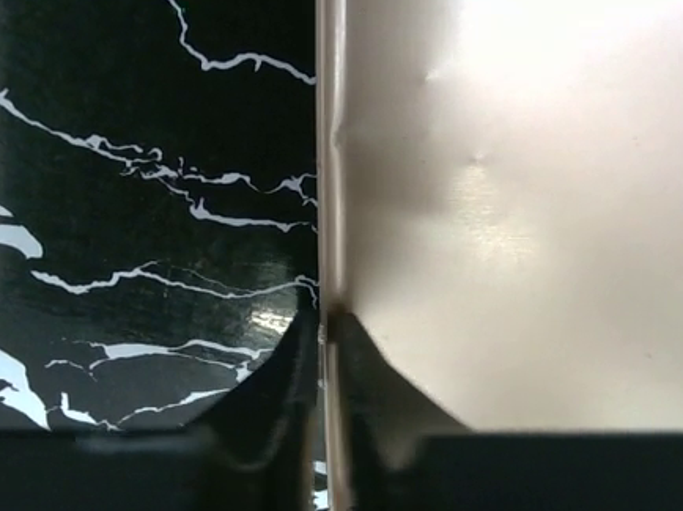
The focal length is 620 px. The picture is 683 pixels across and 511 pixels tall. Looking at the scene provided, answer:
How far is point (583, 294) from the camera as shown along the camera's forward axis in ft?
0.465

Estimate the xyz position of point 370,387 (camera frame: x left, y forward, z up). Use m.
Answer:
(-0.004, 0.096, -0.020)

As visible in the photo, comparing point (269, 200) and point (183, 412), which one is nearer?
point (269, 200)

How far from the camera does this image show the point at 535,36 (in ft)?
0.357

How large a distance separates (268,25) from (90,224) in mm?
60

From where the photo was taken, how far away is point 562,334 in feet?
0.487

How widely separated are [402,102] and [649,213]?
5.8 centimetres

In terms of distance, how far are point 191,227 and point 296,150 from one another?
3.1cm

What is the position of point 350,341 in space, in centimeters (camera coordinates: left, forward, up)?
(-0.2, 12.0, -1.7)

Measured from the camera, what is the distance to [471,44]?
0.361ft

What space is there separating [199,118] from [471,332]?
0.080 m

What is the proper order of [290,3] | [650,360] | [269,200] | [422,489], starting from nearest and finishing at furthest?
[422,489] < [290,3] < [269,200] < [650,360]

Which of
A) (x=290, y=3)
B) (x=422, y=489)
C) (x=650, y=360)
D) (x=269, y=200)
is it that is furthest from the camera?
(x=650, y=360)

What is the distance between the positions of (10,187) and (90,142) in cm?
2.3

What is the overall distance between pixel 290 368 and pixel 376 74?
2.21 inches

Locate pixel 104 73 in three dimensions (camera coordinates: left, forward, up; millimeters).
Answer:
(46, 117, 35)

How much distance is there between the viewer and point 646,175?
124 millimetres

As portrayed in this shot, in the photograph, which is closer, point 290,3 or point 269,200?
point 290,3

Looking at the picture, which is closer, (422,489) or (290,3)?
(422,489)

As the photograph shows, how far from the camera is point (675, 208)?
12.8 cm

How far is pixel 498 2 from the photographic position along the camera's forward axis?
0.106 metres

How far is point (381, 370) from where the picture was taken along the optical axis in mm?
104

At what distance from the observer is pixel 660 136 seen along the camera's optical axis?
119 mm
